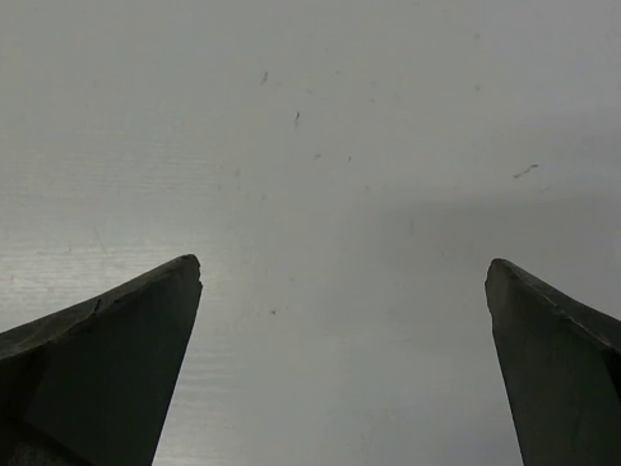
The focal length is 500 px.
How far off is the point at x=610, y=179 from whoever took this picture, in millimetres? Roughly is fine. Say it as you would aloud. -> Three hundred three millimetres
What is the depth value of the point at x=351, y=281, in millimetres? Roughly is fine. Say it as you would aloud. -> Three hundred one millimetres
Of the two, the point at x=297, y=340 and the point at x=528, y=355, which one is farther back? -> The point at x=297, y=340
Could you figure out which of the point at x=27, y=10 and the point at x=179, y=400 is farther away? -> The point at x=27, y=10
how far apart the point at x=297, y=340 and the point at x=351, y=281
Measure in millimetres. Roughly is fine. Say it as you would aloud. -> Forty-six millimetres
